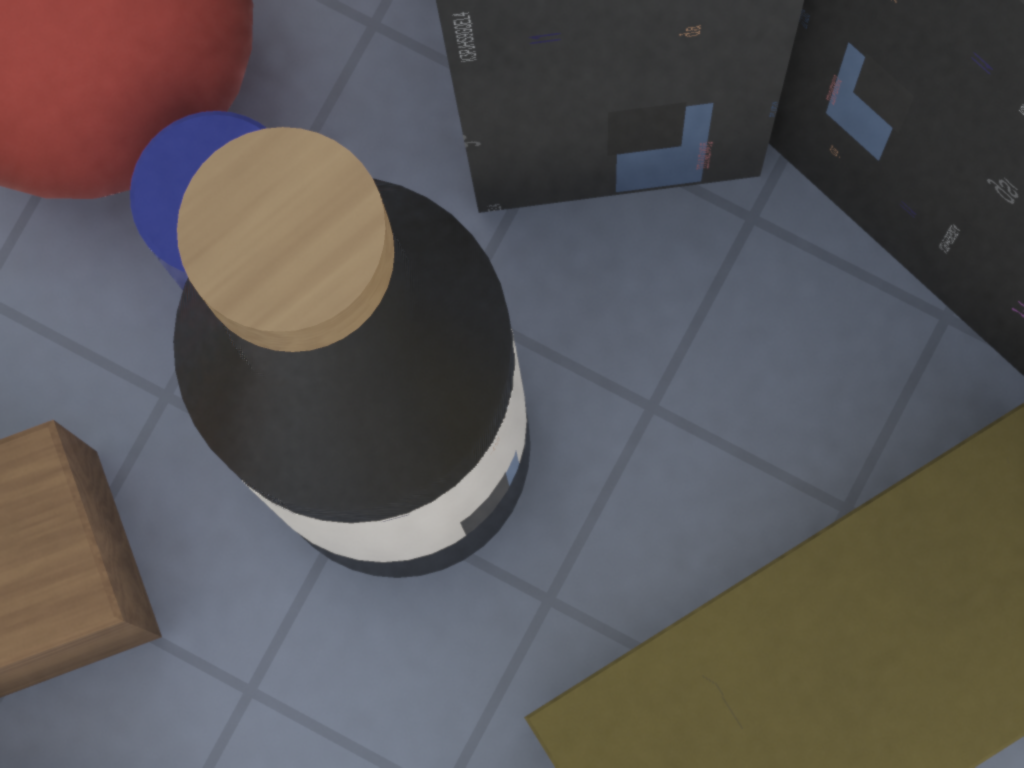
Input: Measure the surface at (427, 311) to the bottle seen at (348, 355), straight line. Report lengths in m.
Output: 0.031
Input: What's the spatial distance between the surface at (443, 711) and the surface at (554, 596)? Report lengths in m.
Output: 0.036
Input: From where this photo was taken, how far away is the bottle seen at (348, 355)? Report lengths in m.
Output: 0.420
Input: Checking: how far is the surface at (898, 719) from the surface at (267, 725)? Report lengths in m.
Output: 0.142
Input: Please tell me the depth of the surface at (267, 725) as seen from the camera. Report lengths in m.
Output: 0.611
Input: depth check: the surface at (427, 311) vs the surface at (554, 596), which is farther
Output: surface at (554, 596)
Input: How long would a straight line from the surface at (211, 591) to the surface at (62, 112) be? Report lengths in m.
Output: 0.116
